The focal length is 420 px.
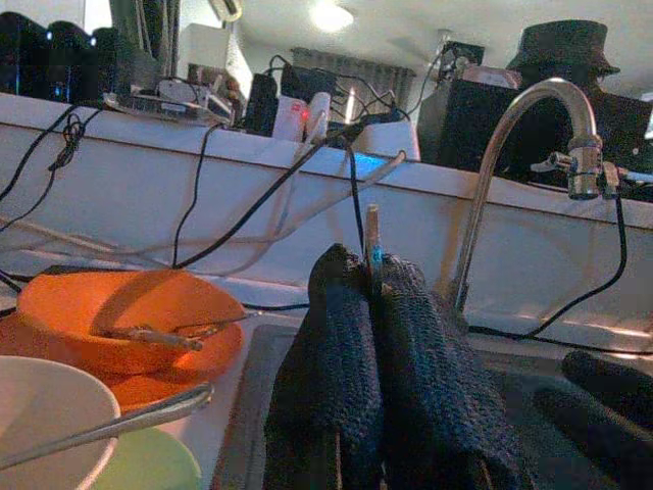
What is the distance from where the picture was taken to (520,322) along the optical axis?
2.025 ft

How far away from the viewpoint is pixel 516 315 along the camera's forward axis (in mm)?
620

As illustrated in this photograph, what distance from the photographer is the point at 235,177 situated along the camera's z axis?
537mm

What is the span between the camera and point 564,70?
0.661m

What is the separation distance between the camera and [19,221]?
52.4cm

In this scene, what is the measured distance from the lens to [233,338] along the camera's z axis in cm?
44.0

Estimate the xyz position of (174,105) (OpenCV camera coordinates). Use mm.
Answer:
(-176, -160, 467)

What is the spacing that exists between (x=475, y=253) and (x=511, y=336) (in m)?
0.139

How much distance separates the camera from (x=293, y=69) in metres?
0.574

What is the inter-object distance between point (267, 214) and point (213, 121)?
13.6cm

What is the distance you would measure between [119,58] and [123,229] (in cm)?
23.3

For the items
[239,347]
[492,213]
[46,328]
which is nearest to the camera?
[46,328]

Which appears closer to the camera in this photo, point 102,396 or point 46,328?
point 102,396

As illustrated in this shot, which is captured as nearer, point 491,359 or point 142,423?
point 142,423

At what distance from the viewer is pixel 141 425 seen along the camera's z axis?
0.608 ft

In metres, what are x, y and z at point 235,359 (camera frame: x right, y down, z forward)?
(-0.097, 0.119, 0.423)

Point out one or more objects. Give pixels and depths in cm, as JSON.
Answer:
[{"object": "metal ladle", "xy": [370, 243], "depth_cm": 8.5}, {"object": "curved faucet", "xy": [489, 167], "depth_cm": 51.2}]

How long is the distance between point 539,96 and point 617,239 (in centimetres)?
30.6
